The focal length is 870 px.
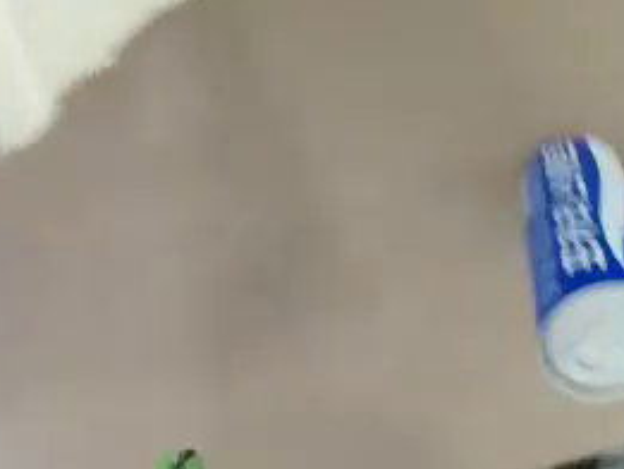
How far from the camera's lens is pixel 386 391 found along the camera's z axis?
484mm

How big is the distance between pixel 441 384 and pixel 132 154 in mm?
208

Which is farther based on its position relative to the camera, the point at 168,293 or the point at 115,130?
the point at 168,293

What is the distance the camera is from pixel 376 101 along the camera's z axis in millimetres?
398

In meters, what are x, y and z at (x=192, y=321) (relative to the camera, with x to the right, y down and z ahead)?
(-0.067, 0.049, 0.482)

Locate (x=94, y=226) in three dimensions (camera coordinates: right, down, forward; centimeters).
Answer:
(-11.8, -0.3, 46.1)

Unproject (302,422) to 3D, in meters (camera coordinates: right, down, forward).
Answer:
(-0.007, 0.111, 0.505)

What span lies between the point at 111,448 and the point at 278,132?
0.259 m

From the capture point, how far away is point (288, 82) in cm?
40.1

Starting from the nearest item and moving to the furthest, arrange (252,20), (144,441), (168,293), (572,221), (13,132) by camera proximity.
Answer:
(13,132) → (572,221) → (252,20) → (168,293) → (144,441)

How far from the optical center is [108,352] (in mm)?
506

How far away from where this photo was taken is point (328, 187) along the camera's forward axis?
0.425 metres

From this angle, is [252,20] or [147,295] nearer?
[252,20]

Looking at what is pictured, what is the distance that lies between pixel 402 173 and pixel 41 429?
0.309 meters

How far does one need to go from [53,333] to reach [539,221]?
0.304 meters

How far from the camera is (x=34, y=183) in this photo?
0.454 m

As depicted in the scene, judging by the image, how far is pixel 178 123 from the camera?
0.422 meters

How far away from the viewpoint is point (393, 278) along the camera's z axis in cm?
44.5

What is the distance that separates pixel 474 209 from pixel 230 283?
137 millimetres

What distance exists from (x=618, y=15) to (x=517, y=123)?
0.069m

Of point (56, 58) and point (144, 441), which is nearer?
point (56, 58)

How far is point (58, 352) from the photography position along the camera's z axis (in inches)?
20.24

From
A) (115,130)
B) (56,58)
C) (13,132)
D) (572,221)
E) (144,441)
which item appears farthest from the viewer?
(144,441)
